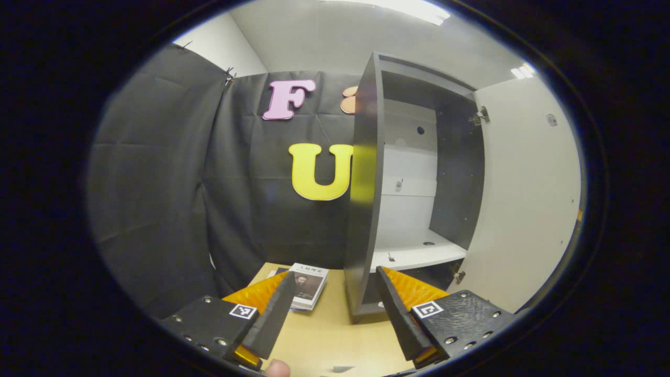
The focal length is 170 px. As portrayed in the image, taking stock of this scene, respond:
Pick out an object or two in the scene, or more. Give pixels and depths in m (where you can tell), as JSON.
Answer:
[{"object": "cabinet door", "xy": [529, 193]}, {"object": "counter", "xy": [335, 340]}, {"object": "small booklet", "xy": [309, 286], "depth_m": 0.553}]

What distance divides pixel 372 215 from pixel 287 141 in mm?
689

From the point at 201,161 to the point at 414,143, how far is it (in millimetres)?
1093

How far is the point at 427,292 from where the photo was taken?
0.087 meters

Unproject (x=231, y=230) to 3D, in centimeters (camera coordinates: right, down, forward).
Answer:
(-58.6, 25.8, 81.0)

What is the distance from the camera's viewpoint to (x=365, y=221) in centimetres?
39.0

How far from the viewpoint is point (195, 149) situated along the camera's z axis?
2.133ft

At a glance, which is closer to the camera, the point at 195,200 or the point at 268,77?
the point at 195,200

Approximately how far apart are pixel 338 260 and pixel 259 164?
0.743 meters

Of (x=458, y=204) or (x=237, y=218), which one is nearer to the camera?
(x=458, y=204)

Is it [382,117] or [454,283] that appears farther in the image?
[454,283]

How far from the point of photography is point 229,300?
0.075m

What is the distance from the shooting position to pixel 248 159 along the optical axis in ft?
2.668

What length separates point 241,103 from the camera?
2.613 feet

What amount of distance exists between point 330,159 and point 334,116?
28.9 centimetres

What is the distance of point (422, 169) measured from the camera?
25.20 inches

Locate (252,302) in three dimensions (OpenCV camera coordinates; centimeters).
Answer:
(-5.6, 8.8, 8.0)

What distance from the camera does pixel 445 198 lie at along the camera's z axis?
0.579m
